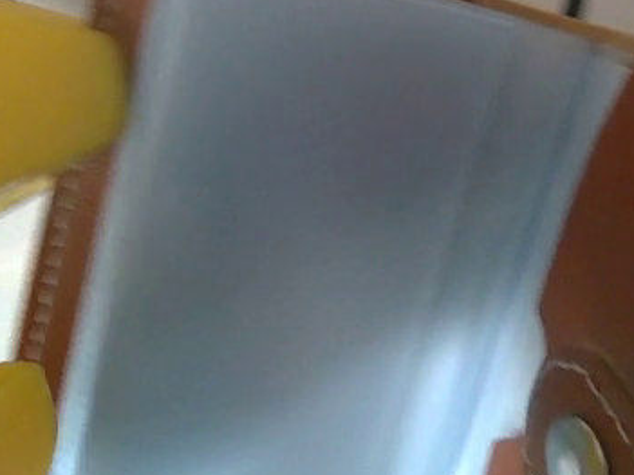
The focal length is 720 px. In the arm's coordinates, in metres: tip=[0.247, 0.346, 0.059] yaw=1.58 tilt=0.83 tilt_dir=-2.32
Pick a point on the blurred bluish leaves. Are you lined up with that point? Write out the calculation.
Blurred bluish leaves: at (320, 268)
Spot straight below the gripper: (518, 337)
Error right in the image ≈ -0.017 m
Error up in the image ≈ 0.014 m
Image right, in the arm's axes = (cos(yaw), sin(yaw)) = (cos(1.58), sin(1.58)) = (-0.009, 1.000)
Image up, in the arm's axes = (-sin(yaw), cos(yaw)) = (-1.000, -0.009)
Move = error right * image right + error up * image up = -0.017 * (-0.009, 1.000) + 0.014 * (-1.000, -0.009) = (-0.014, -0.017) m
Target = tip + move = (0.247, 0.346) + (-0.014, -0.017) = (0.233, 0.329) m
Length of the move = sqrt((-0.014)^2 + (-0.017)^2) = 0.022 m
Lined up (within 0.02 m)? 0.022 >= 0.02, so no
